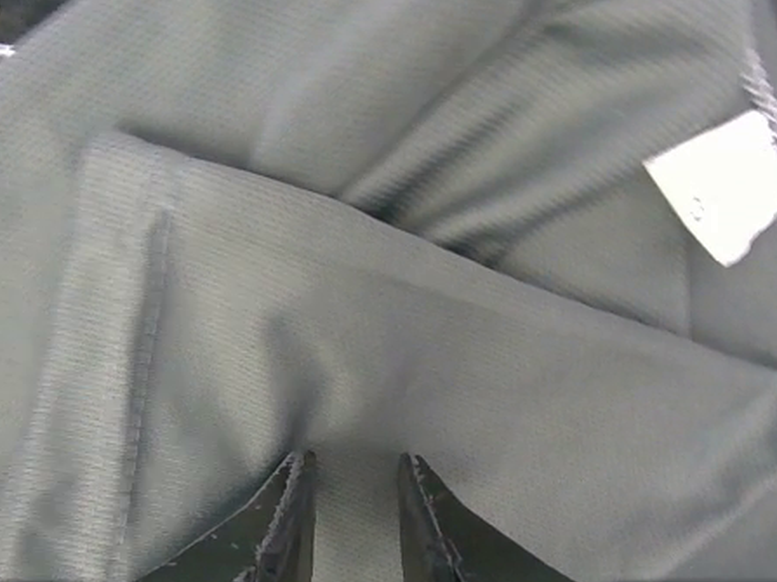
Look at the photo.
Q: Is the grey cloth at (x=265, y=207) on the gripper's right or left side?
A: Left.
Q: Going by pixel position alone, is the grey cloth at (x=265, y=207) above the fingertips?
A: Yes.
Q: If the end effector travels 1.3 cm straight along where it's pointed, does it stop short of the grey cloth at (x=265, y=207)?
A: Yes.
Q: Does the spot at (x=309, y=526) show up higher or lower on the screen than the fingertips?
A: Lower.
